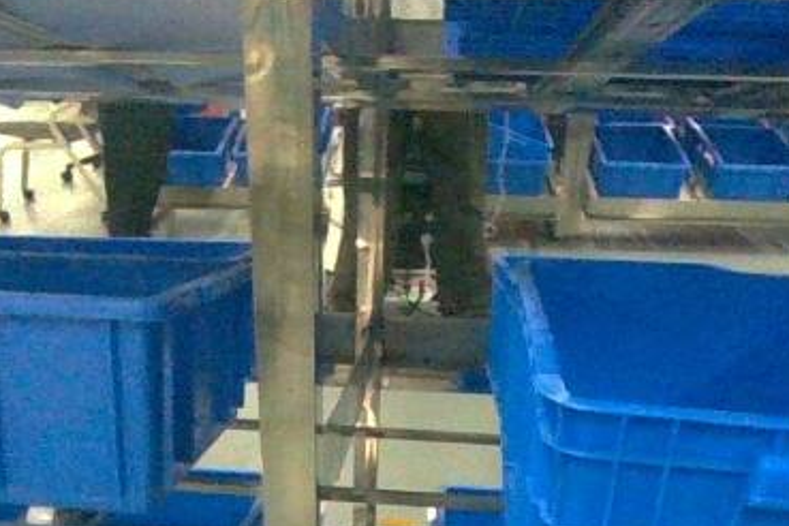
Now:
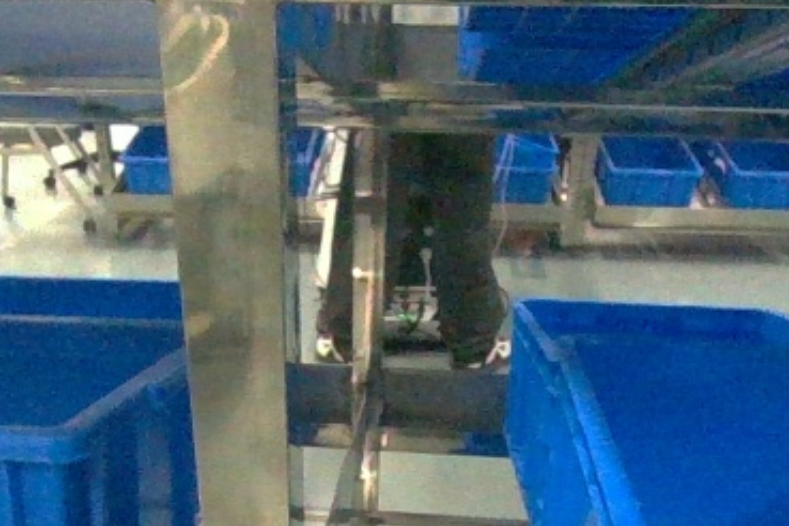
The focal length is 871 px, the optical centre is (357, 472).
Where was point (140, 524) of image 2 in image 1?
[194, 393]
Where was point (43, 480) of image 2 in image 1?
[134, 336]
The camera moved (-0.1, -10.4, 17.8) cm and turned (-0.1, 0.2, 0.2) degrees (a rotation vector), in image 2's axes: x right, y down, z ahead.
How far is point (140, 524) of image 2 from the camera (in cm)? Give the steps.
In image 1: (194, 393)
Lens distortion: small
With the camera's turn undone = (194, 393) rotated by (0.1, -0.2, -0.2) degrees = (191, 392)
Parallax in y = 392 - 524 = -132 px
Pixels from centre = 392 - 472 = -80 px
Depth = (focal length · move down - pixels from centre · move ahead) / parallax = (871 · (-10.4) - (-80) · 17.8) / (-132) = (-9058.4 - (-1424)) / (-132) = -7634.4 / (-132) = 57.8 cm
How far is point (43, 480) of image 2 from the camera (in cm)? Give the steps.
In image 1: (134, 336)
Lens distortion: small
With the camera's turn undone = (134, 336) rotated by (0.1, -0.2, -0.2) degrees = (130, 335)
Parallax in y = 335 - 480 = -145 px
Pixels from centre = 335 - 472 = -137 px
Depth = (focal length · move down - pixels from centre · move ahead) / parallax = (871 · (-10.4) - (-137) · 17.8) / (-145) = (-9058.4 - (-2438.6)) / (-145) = -6619.8 / (-145) = 45.7 cm
